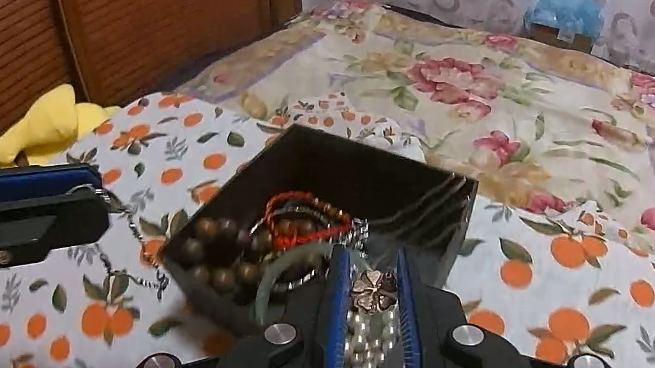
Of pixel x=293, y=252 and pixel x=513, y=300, pixel x=293, y=252 is higher.
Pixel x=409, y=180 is 4.5 cm above the table.
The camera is 20.6 cm above the table.
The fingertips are 9.4 cm off the table.
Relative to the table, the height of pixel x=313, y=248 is 2.9 cm.
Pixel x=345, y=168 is 3.8 cm above the table.
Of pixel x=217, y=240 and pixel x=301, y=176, pixel x=217, y=240 is higher.
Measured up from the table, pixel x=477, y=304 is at 0.0 cm.
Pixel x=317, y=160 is 3.7 cm above the table.
